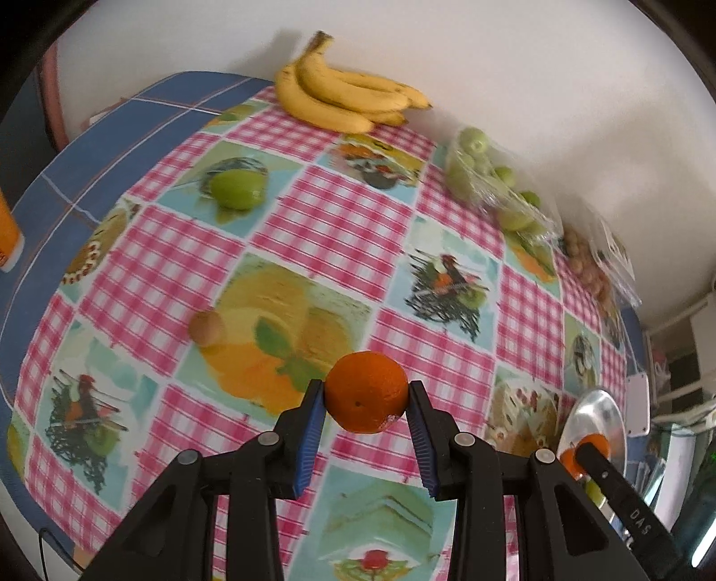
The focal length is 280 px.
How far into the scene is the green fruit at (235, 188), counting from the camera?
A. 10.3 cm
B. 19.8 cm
B.
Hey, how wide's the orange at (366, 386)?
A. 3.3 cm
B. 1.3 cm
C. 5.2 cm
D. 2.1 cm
A.
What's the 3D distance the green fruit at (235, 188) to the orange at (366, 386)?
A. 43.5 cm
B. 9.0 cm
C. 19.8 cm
C.
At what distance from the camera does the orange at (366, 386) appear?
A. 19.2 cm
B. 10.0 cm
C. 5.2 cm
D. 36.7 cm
B.
